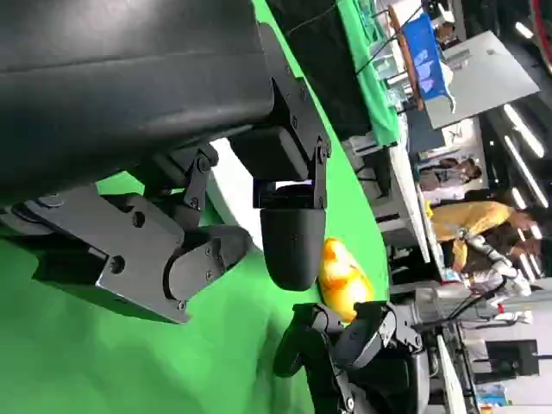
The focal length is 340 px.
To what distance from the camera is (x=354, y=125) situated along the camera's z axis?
1.045m

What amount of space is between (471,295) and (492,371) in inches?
28.86

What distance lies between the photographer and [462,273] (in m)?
2.745

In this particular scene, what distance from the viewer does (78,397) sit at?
5.67 inches

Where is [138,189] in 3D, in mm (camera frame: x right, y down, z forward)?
(-85, -11, 202)

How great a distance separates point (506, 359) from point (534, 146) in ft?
11.328

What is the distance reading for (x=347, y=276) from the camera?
1.309 feet

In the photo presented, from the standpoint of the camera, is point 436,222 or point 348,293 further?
point 436,222

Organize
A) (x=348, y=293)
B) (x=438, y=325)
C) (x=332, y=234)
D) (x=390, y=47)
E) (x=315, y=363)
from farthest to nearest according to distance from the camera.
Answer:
(x=438, y=325), (x=390, y=47), (x=332, y=234), (x=348, y=293), (x=315, y=363)

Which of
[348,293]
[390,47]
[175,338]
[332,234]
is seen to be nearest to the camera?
[175,338]

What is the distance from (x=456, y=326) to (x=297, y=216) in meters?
3.030

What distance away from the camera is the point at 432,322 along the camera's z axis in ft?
8.555

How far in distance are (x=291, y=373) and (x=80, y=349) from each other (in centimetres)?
15.6

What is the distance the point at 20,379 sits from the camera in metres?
0.128

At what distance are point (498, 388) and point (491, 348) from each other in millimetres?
305

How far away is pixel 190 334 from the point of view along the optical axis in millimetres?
211

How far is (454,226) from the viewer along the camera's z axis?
2.574 m

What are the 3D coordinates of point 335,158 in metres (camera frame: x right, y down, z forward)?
(0.103, -0.096, 0.648)

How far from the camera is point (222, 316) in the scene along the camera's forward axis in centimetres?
24.3

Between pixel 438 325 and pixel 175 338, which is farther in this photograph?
pixel 438 325

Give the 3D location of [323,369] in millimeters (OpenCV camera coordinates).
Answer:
(31, 115, 240)

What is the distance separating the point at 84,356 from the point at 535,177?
5.871m

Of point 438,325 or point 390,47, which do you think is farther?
point 438,325
